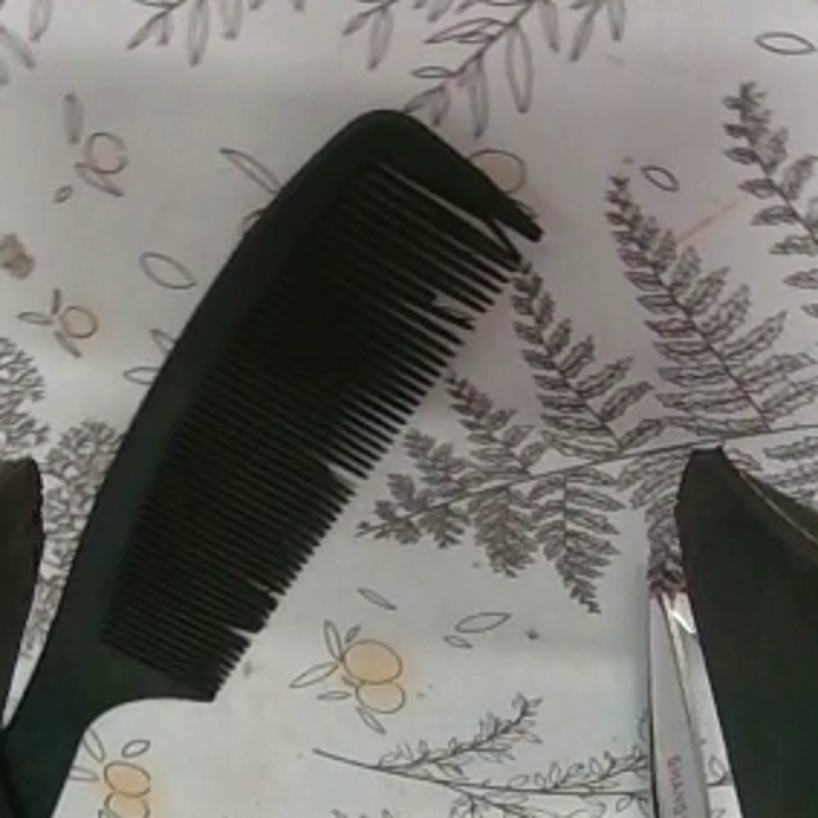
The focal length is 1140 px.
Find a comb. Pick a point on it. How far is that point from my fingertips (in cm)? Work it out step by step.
Where the fingertips would meet: pixel (360, 491), depth ≈ 14.9 cm
Comb: pixel (284, 420), depth ≈ 17.7 cm
Ahead = object depth − fingertip depth = 17.7 − 14.9 = 2.8 cm
Right of the fingertips ≈ -1.2 cm
Down from the fingertips ≈ -0.7 cm
Distance = √(ahead² + right² + down²) = √(2.8² + (-1.2)² + (-0.7)²) = 3.1 cm
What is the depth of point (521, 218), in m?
0.156
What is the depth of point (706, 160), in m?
0.150
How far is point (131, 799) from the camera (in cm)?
22.3
